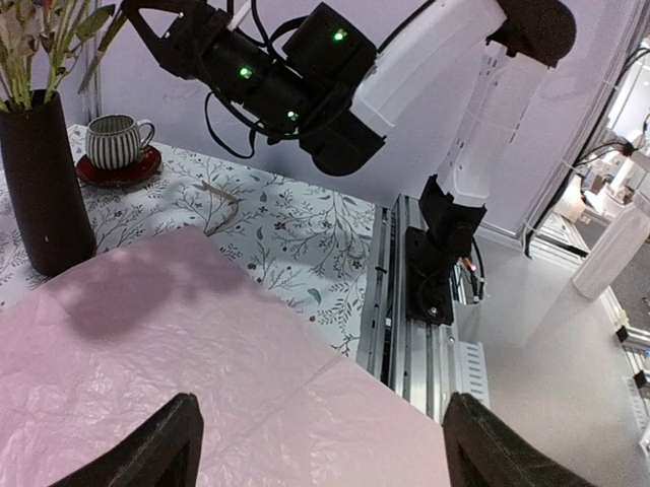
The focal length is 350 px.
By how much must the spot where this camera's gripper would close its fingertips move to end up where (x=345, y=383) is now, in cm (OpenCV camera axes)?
(2.5, 9.8, 24.4)

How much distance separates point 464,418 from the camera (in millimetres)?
79

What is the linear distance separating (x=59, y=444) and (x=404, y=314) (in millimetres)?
422

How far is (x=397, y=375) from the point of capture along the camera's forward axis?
0.363 meters

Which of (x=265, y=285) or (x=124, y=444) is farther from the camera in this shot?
(x=265, y=285)

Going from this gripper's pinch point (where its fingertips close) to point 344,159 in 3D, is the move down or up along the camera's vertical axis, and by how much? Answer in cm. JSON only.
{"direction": "up", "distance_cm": 12.5}

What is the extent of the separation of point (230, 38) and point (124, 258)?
0.960 feet

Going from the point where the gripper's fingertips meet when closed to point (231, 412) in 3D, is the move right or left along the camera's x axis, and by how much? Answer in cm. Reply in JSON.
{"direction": "left", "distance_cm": 8.5}

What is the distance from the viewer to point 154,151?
1.867 ft

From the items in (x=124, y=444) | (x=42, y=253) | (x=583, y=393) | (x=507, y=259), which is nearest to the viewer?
(x=124, y=444)

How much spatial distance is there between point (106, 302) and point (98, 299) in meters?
0.011

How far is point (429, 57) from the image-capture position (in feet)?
0.895

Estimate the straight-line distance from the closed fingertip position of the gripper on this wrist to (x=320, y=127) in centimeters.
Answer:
24.9

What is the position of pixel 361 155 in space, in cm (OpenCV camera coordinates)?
(3.7, -7.8, 31.8)

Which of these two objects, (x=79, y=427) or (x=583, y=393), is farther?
(x=583, y=393)

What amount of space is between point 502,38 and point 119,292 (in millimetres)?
502

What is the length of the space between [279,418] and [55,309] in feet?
0.906

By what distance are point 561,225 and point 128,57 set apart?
1.139 metres

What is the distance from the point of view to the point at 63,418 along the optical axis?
0.752 feet

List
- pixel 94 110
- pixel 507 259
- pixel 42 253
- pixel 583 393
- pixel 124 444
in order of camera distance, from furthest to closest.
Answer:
pixel 94 110, pixel 507 259, pixel 583 393, pixel 42 253, pixel 124 444

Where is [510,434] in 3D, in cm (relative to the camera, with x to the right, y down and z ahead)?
(4.5, 4.7, 6.5)

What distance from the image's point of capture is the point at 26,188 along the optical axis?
26.6cm

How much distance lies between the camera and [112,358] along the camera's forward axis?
0.957ft

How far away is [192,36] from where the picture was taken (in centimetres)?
23.8

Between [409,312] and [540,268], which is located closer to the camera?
[409,312]

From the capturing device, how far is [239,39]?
0.261 metres

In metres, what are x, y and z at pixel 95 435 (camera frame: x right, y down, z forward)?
(-0.203, 0.177, 0.230)
